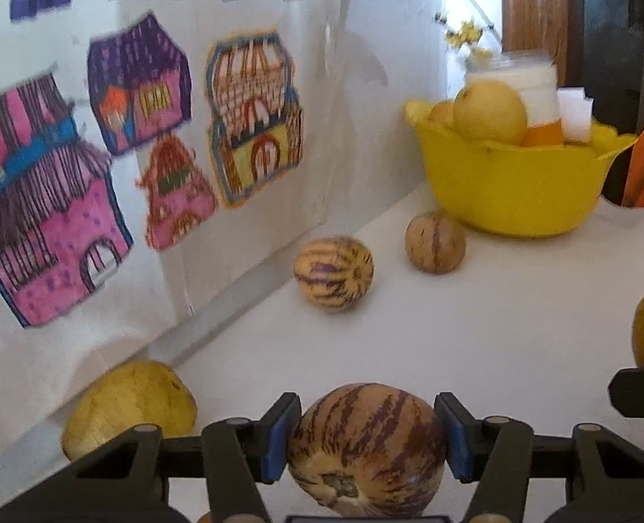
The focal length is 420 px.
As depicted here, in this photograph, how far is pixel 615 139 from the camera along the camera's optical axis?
31.9cm

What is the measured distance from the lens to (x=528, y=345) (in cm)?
23.7

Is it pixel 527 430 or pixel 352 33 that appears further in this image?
pixel 352 33

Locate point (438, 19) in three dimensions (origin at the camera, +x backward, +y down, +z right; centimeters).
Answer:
(-35.7, -24.3, 10.7)

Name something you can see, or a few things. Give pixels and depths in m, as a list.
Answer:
- purple-striped pepino melon (367, 451): 0.105 m
- yellow bowl (516, 187): 0.298 m
- yellow fruit (487, 110): 0.268 m

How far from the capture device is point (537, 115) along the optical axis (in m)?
0.30

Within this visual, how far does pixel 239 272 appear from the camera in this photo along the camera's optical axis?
270mm

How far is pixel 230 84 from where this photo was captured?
0.23 metres

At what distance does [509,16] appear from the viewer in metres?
0.38

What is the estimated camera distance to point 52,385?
0.567 ft

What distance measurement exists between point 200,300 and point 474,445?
18.8 cm

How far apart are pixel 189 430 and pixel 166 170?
0.431 feet

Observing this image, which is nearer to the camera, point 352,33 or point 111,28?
point 111,28

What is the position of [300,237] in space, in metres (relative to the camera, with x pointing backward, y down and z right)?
(-0.316, -0.018, -0.016)

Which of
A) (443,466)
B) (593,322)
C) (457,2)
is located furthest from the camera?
(457,2)

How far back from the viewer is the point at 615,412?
180 mm

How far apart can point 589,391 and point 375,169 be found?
267 mm

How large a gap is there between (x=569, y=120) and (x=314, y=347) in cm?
31.8
